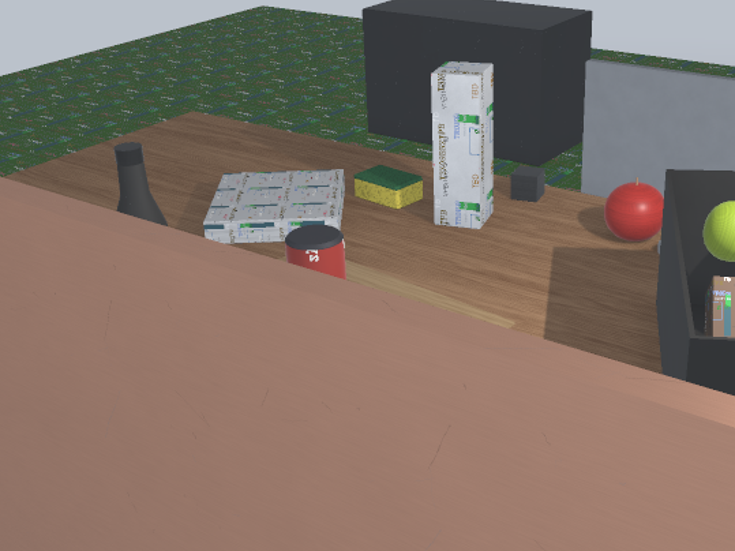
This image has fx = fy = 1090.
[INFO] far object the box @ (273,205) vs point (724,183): box @ (273,205)
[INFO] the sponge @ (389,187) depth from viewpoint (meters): 1.60
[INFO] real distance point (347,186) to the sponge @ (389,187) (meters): 0.12
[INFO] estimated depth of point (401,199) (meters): 1.60
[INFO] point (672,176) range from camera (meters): 1.22
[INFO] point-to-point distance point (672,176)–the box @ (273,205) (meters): 0.58
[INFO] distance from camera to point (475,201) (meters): 1.51
